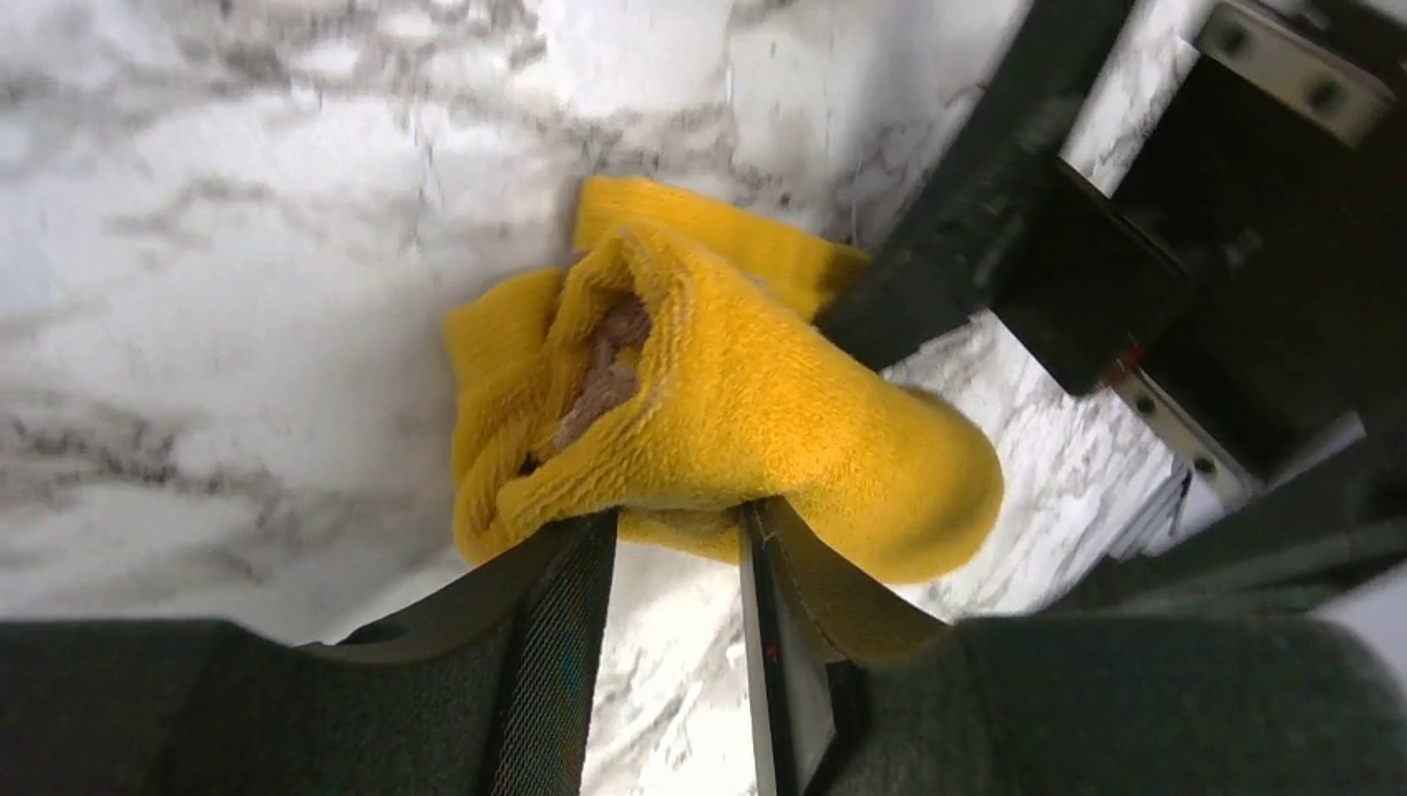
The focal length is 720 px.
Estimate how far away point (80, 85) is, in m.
0.088
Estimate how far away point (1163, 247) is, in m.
0.163
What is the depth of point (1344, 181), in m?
0.128
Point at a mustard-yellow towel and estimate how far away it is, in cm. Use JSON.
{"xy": [754, 418], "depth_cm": 12.6}
